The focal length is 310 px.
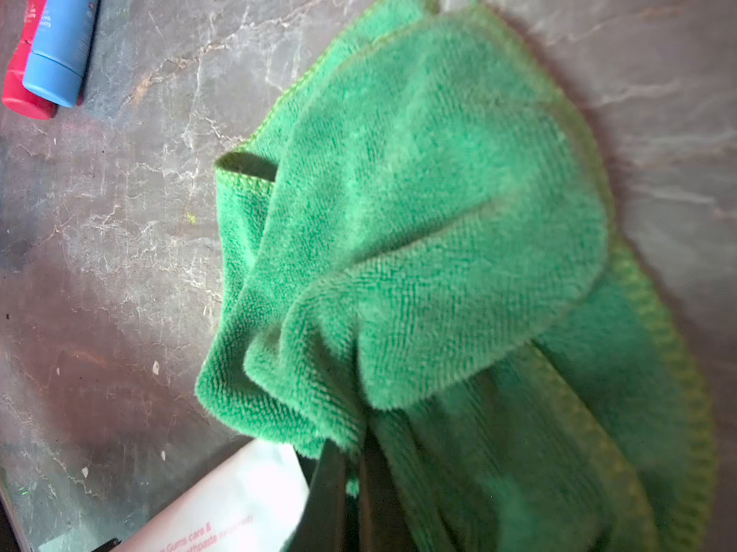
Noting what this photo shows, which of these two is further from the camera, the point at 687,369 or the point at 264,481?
the point at 264,481

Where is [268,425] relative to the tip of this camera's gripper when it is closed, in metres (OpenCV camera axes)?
(-0.029, -0.004, 0.004)

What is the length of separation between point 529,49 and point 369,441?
11.1 cm

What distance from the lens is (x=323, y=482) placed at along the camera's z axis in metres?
0.072

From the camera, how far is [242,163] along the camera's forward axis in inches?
5.13

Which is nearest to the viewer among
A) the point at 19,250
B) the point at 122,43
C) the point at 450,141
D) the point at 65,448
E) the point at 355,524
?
the point at 355,524

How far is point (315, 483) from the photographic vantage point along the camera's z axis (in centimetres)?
7.3

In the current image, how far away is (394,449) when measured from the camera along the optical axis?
8.4cm

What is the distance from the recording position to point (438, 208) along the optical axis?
9.0cm

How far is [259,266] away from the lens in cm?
11.6

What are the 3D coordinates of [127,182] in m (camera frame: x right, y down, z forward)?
(-0.156, -0.056, 0.191)

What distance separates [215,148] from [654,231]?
17.0 cm

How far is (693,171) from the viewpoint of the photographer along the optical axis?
73 millimetres

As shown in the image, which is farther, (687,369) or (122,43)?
(122,43)

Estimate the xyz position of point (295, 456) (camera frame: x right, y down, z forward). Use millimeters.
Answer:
(-28, 64, 118)

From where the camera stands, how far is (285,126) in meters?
0.122

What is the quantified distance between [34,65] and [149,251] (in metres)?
0.164

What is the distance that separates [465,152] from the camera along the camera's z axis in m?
0.086

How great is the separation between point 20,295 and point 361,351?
389mm

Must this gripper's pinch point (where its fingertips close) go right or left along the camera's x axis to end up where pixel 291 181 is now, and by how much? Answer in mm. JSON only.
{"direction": "left", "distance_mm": 24}

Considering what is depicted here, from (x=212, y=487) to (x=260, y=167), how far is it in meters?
0.128

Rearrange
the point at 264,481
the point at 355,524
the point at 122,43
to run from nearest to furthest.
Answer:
1. the point at 355,524
2. the point at 264,481
3. the point at 122,43

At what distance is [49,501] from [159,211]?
0.250m

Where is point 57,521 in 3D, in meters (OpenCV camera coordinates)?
(-0.238, 0.176, 0.228)

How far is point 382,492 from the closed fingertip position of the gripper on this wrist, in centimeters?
2.8

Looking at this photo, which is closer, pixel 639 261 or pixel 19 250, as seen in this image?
pixel 639 261

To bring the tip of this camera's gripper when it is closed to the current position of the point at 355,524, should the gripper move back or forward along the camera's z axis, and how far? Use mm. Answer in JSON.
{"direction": "back", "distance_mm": 29}
